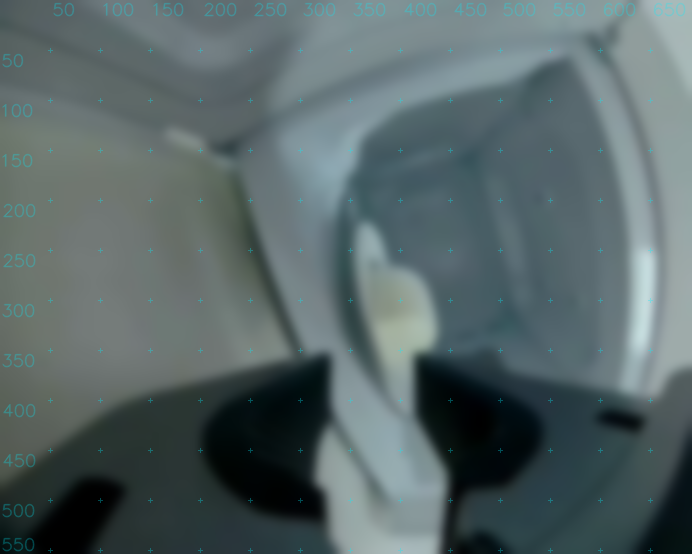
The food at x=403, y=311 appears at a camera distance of 135 millimetres.
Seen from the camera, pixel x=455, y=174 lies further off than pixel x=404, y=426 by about 100 millimetres.
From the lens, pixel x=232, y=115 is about 82 millimetres away.
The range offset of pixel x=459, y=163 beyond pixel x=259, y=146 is 167 millimetres.
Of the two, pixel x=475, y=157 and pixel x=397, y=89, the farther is pixel x=475, y=157.
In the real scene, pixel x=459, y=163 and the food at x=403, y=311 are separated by 272 millimetres, point to point.
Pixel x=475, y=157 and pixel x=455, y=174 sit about 41 millimetres from each other.
